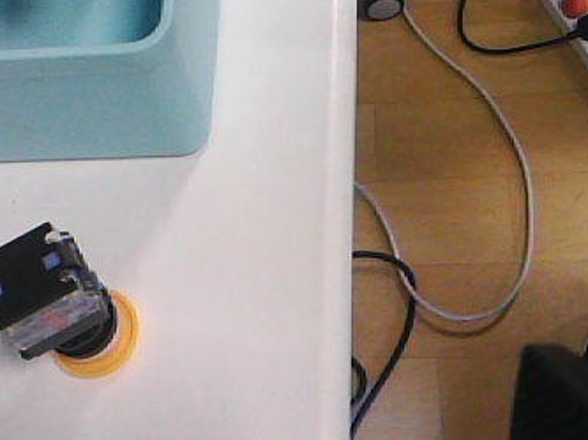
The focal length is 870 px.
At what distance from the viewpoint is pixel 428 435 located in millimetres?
1250

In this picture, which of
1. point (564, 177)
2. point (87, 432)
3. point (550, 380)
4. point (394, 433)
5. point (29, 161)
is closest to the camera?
point (550, 380)

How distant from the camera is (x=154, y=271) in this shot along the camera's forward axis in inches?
14.55

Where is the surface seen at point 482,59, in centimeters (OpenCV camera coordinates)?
(32.3, -27.5, 150.1)

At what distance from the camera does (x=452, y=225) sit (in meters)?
1.393

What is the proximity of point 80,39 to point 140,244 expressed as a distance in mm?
117

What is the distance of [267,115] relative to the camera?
0.387 meters

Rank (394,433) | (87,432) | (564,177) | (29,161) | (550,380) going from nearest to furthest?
(550,380), (87,432), (29,161), (394,433), (564,177)

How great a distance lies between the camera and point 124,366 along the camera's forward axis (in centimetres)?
35.7

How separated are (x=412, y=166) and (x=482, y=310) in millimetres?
261

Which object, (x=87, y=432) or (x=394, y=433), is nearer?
(x=87, y=432)

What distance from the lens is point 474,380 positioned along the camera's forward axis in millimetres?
1276

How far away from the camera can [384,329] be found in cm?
131.8

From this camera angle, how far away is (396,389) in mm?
1278

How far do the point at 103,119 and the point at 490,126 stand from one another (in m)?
1.167

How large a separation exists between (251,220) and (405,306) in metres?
0.986

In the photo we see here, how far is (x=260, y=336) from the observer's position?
354 mm

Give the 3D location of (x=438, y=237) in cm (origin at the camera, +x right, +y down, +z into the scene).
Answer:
(22.9, 2.8, 138.9)

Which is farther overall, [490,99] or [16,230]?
[490,99]

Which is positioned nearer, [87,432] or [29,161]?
[87,432]

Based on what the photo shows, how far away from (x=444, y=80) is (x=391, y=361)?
1.645 ft

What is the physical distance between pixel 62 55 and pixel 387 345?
3.422 feet

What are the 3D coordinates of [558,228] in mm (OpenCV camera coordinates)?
(410, 13, 1375)
